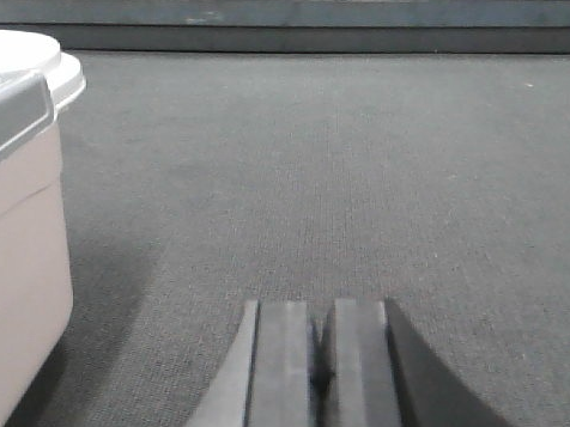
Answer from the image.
Q1. Quick one: depth of the carpet near (410, 177)? In meters, please.
A1. 0.517 m

Q2. Pixel (371, 72) further away than pixel (79, 351)? True or false?
A2. true

Q3. what depth is pixel (174, 219) at
In meters, please.
A3. 0.459 m

Q4. Pixel (155, 71): how much farther than pixel (419, 236)? In meters, please.
A4. 0.453 m

Q5. Tell me which of pixel (423, 347) and pixel (479, 129) is more distant from the lens.
A5. pixel (479, 129)

